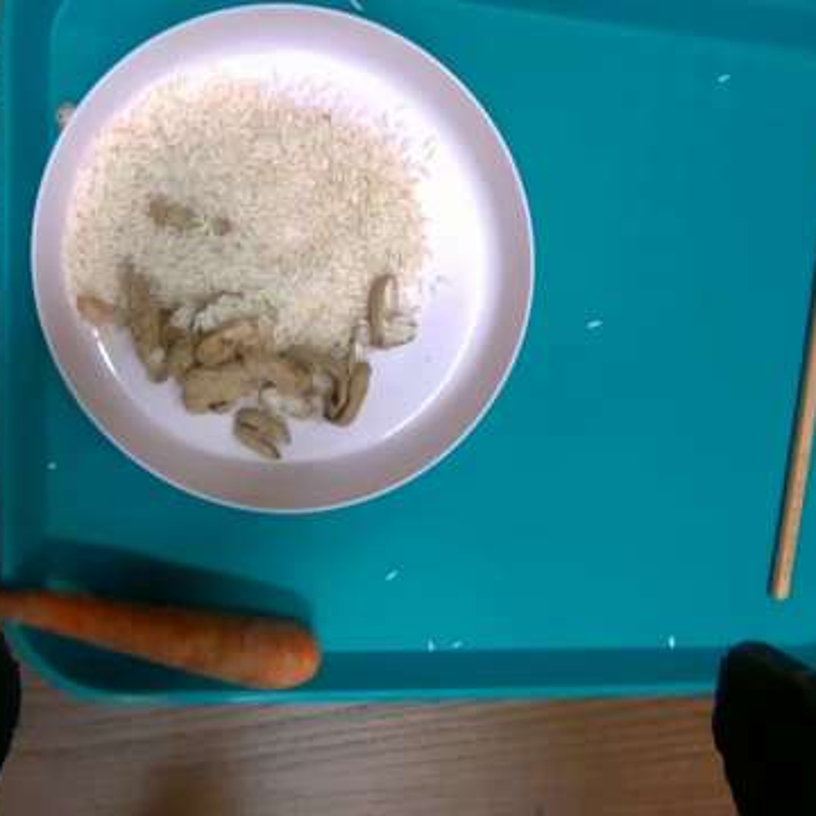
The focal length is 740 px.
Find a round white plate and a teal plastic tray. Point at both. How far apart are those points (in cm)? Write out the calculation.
Round white plate: at (284, 44), depth ≈ 26.7 cm
Teal plastic tray: at (551, 574), depth ≈ 33.1 cm
Gap across the image ≈ 23.6 cm
Depth gap = 33.1 - 26.7 = 6.4 cm
Total distance = √(gap across the image² + depth gap²) = √(23.6² + 6.4²) = 24.5 cm
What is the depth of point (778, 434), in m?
0.337
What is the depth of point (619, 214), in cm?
30.8
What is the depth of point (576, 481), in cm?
32.5
